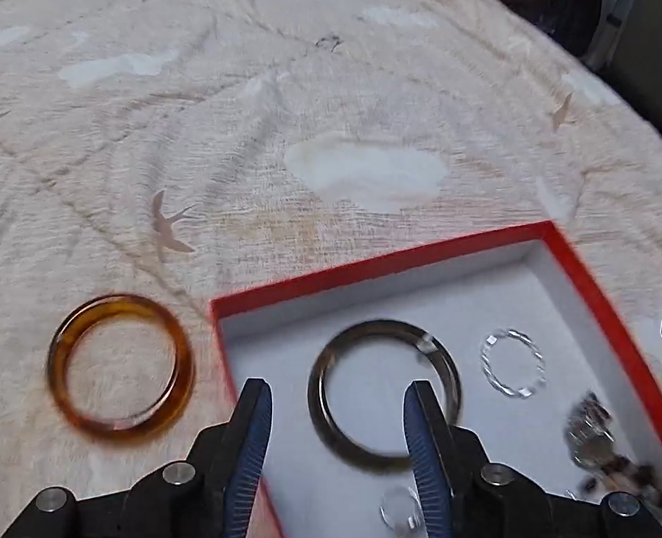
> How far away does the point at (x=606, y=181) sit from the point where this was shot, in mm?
Somewhere near 321mm.
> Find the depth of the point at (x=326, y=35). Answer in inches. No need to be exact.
It's about 17in away.
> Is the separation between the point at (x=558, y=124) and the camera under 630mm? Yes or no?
yes
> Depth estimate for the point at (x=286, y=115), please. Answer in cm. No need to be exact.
About 31cm.
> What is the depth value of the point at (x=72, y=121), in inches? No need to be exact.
11in or so.
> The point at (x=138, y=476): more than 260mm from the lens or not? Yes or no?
no
